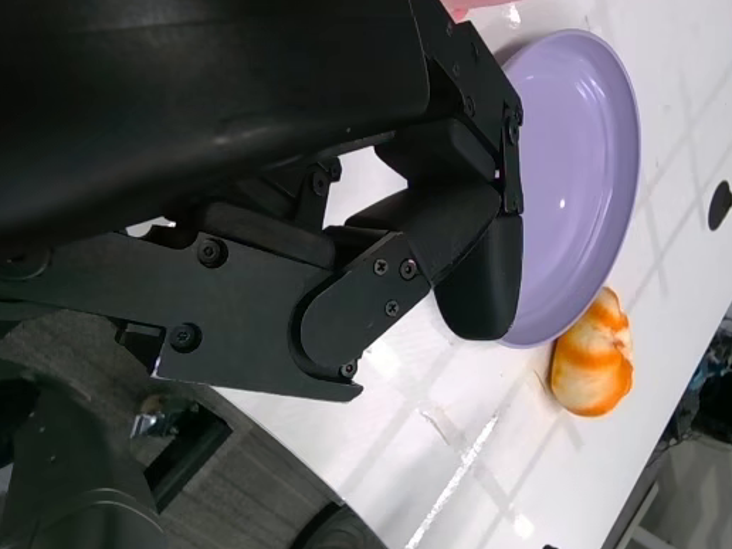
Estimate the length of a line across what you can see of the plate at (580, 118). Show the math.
Physical size ≈ 20.3 cm
Edges: (570, 326), (573, 31)
Size in pixels = √((573 - 570)² + (326 - 31)²) = 295 px
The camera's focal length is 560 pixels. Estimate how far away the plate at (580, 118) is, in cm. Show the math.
Depth = focal length × physical size / size in pixels = 560 × 20.3 / 295 = 38.5 cm
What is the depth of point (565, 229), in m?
0.42
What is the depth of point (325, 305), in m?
0.10
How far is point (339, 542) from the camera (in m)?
1.36
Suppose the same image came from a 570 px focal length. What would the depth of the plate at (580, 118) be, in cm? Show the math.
Depth = focal length × physical size / size in pixels = 570 × 20.3 / 295 = 39.2 cm
